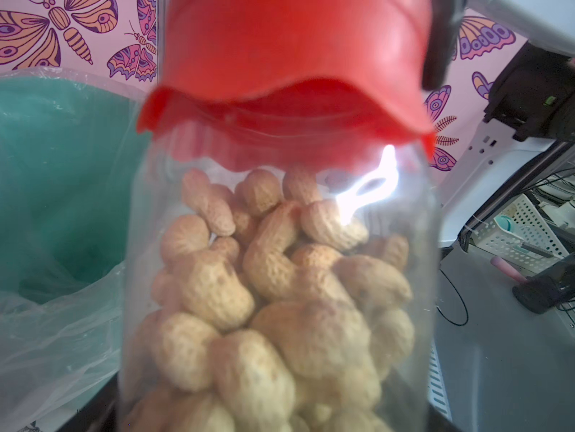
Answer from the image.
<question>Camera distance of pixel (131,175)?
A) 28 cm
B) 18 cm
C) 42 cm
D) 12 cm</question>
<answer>A</answer>
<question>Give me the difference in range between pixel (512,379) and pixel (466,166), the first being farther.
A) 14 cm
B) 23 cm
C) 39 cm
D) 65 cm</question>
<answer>A</answer>
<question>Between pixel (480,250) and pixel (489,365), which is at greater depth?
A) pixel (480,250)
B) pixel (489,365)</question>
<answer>A</answer>
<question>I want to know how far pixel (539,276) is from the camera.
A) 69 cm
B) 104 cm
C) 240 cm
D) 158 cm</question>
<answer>A</answer>
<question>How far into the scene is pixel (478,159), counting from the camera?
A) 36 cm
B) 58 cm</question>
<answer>A</answer>
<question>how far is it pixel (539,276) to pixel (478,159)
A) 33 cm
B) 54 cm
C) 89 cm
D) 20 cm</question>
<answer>B</answer>
